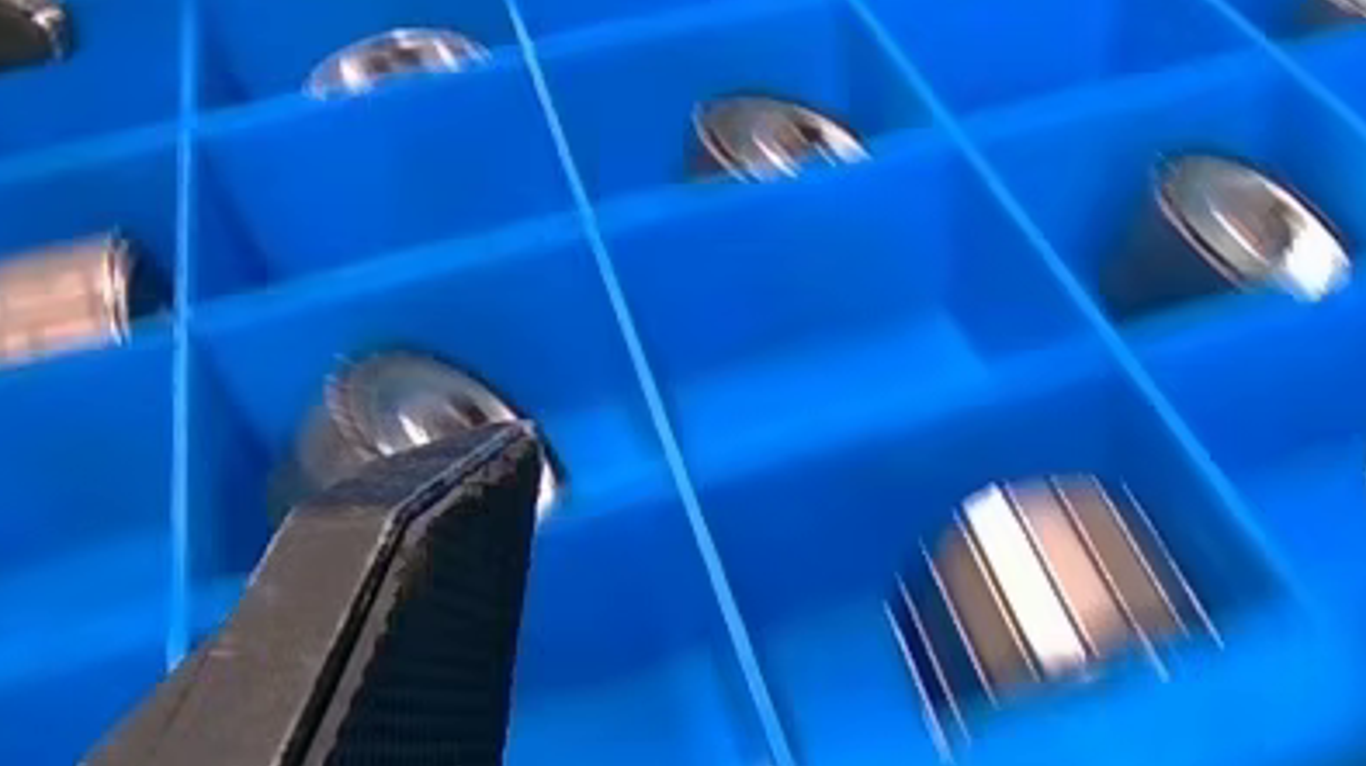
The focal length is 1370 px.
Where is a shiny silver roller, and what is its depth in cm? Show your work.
Pixel: (1048, 577)
Edges: (902, 638), (1158, 540)
Span in the image = sqrt((1158 - 902)**2 + (638 - 540)**2) = 274 px
Actual span ~ 3.1 cm
Distance = focal length * actual span / span in the image = 1370 * 3.1 / 274 = 15.5 cm
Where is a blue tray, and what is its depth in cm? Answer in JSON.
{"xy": [771, 376], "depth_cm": 20.8}
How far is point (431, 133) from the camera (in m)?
0.220
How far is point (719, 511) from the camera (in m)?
0.158
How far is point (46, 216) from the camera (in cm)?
21.0
